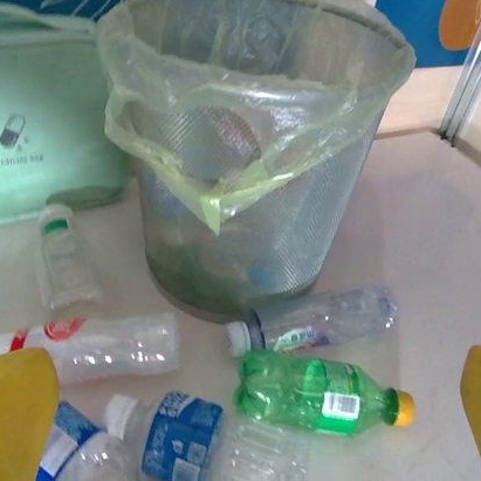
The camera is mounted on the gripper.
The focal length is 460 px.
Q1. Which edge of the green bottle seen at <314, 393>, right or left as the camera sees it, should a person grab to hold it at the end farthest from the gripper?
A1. Right.

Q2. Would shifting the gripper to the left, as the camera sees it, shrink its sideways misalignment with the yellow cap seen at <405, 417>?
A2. No.

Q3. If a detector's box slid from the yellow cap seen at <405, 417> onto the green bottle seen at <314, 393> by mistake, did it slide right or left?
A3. Left.

